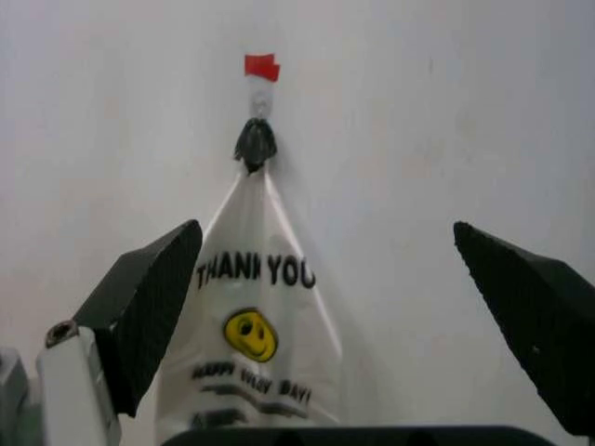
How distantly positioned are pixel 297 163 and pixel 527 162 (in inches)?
13.12

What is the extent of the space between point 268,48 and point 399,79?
20.8cm

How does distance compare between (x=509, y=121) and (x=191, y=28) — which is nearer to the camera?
(x=509, y=121)

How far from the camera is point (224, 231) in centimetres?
47.5

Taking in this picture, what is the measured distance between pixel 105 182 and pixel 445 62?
0.584 metres

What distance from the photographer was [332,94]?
0.467 meters

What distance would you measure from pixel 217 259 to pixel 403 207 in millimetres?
296

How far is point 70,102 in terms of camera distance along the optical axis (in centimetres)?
54.3

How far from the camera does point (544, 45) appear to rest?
0.418 meters

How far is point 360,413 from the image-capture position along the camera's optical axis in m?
0.474

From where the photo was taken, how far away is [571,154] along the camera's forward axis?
41.7cm

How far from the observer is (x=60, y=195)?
0.555 m

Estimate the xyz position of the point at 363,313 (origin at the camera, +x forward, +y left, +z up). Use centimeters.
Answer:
(46.9, -10.5, -10.4)

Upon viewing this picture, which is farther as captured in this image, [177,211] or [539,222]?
[177,211]

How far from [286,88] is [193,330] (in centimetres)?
32.5

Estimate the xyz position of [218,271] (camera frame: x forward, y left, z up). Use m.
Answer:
(0.487, 0.124, -0.057)

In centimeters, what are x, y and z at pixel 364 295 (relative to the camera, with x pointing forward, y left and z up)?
(46.8, -10.8, -8.3)

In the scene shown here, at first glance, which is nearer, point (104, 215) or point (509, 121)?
point (509, 121)

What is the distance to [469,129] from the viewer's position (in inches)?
17.20

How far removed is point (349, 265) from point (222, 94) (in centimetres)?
29.3

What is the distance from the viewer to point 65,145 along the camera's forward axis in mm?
549
